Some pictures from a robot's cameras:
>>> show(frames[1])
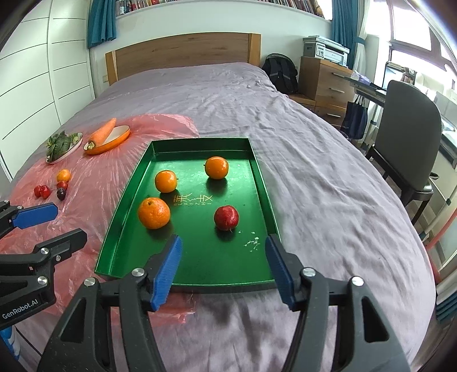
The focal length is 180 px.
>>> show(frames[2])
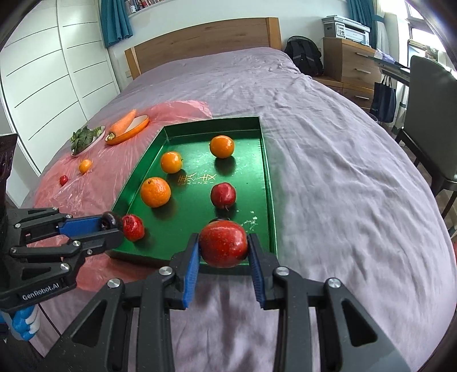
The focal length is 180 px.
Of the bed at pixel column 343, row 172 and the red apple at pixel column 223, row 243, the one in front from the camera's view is the red apple.
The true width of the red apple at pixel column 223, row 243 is 3.1 cm.
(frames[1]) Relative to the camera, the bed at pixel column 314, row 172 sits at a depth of 31.1 cm.
